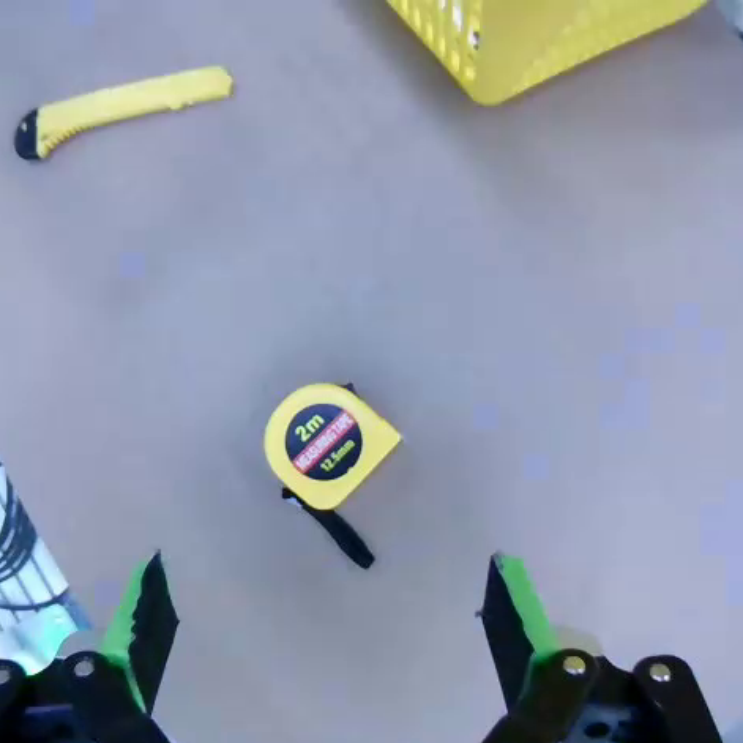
far object the tape measure at (327, 440) vs the basket ... tape measure
gripper opening for the tape measure at (327, 440) (m) ... 0.056
